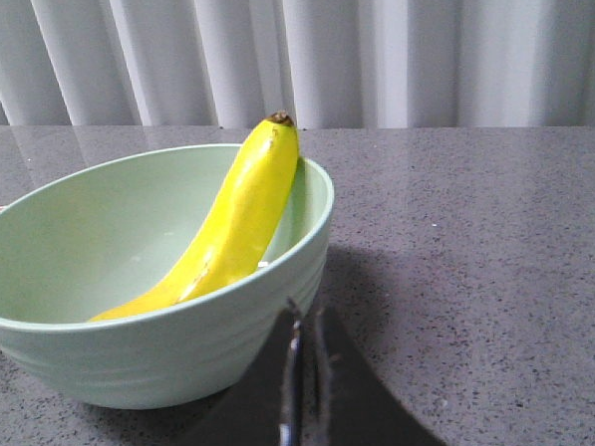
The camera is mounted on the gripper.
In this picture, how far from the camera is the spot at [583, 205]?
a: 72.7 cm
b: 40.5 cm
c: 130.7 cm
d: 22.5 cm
b

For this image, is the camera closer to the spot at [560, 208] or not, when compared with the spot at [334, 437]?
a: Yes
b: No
b

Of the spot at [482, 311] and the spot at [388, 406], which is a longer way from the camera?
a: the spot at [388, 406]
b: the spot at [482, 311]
b

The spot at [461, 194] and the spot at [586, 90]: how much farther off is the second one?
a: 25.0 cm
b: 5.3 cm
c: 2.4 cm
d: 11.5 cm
d

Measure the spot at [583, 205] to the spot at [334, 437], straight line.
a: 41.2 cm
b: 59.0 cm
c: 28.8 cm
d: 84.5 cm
a

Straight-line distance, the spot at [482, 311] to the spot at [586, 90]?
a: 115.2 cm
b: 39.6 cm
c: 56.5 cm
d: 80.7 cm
b

